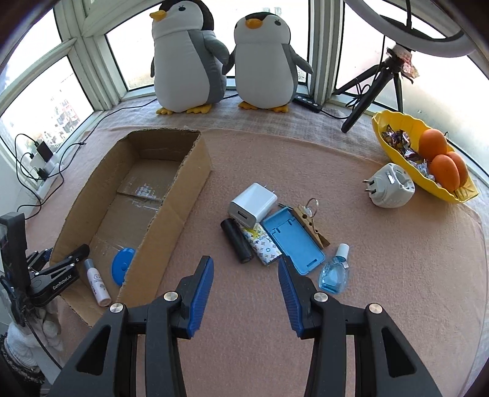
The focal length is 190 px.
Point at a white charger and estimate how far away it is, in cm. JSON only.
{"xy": [250, 207], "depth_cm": 19.3}
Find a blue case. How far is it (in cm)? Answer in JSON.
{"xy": [291, 237], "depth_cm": 20.4}
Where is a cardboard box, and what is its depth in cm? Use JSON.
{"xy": [136, 202], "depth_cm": 24.9}
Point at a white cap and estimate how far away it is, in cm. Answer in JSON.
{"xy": [343, 248], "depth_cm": 18.3}
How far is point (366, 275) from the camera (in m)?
0.17
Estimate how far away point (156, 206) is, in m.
0.24
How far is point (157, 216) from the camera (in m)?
0.16
